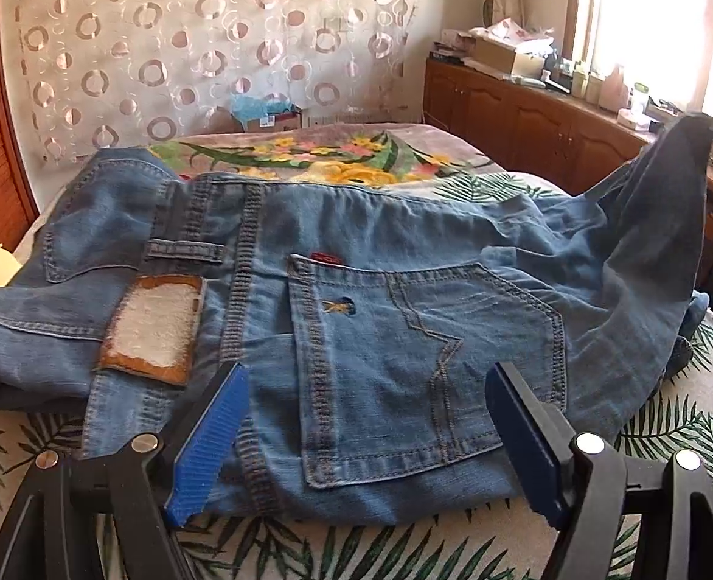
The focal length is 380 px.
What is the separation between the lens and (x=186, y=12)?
1.232 meters

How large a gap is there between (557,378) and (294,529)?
15.8 centimetres

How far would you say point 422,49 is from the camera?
175.0 cm

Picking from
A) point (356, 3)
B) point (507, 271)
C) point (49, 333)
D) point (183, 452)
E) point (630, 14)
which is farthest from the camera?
point (356, 3)

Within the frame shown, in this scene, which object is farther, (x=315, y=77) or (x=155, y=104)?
(x=315, y=77)

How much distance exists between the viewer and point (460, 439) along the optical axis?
0.168m

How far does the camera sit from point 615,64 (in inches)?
43.03

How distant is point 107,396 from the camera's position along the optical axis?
142 millimetres

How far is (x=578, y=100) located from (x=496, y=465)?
1634 mm

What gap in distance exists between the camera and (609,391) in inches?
6.77

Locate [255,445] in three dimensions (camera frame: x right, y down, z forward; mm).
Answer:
(-44, 67, 149)

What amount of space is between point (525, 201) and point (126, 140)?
1847 mm

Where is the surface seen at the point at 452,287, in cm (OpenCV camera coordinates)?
(6.1, -0.1, 23.6)

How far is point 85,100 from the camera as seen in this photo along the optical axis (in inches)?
49.82

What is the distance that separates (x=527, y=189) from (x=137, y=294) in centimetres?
43.6

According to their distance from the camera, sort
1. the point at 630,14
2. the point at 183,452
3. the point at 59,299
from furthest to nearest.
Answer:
1. the point at 630,14
2. the point at 59,299
3. the point at 183,452

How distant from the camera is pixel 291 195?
23.2 cm

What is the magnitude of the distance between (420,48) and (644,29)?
121.4cm

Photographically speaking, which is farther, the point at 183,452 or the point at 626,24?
the point at 626,24

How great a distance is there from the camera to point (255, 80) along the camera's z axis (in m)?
1.589

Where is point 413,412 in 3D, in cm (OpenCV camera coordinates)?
(2.8, 6.0, 17.8)

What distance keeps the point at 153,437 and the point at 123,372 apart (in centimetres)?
10.6

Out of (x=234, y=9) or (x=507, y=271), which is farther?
(x=234, y=9)
